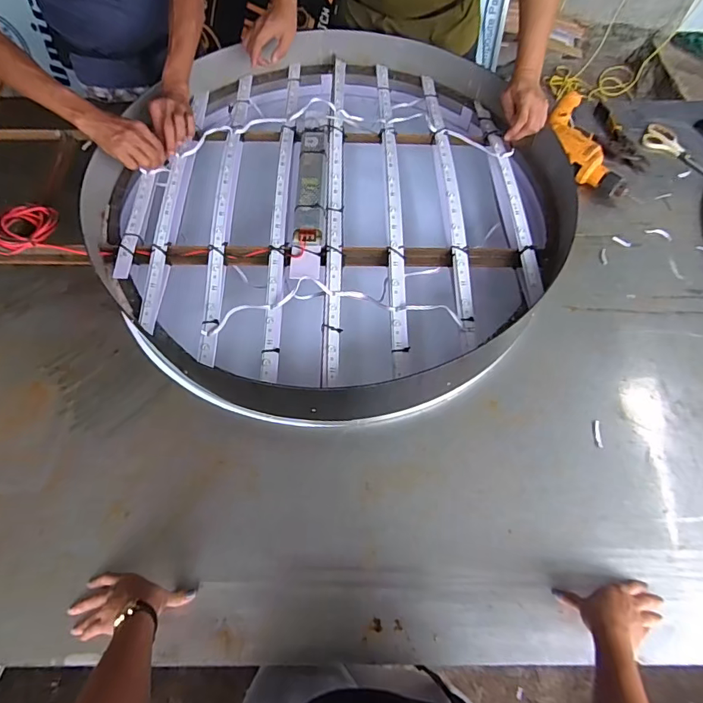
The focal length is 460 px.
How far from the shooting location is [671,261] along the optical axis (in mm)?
1001

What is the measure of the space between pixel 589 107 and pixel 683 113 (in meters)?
0.26

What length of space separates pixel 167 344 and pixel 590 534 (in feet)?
2.45

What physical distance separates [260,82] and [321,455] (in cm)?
93.0

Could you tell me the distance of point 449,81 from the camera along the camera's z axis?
43.39 inches

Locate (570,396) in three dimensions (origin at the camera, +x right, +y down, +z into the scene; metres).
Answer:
(0.382, 0.080, 0.805)

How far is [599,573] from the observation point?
68.8 centimetres

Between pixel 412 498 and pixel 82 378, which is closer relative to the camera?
pixel 412 498

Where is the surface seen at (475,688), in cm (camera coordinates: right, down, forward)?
(33.6, 91.4, 124.9)

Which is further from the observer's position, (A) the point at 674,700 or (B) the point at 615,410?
(A) the point at 674,700

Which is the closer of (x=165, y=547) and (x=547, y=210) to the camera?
(x=165, y=547)

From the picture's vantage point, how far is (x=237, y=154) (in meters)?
0.94

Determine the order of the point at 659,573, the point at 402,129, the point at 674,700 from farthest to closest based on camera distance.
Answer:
the point at 674,700 > the point at 402,129 > the point at 659,573

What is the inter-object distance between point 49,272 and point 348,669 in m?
0.90

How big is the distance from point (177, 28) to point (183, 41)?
1.15 inches

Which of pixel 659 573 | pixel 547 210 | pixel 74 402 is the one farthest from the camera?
pixel 547 210

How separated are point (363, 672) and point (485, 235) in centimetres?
78.8

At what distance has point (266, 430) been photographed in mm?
779

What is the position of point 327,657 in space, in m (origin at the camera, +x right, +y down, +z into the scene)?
(-0.033, 0.424, 0.639)

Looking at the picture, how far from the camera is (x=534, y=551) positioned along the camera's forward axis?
27.55 inches

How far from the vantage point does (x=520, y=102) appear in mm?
899

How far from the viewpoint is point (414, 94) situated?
1.13 metres

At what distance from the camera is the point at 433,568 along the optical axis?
2.264 ft
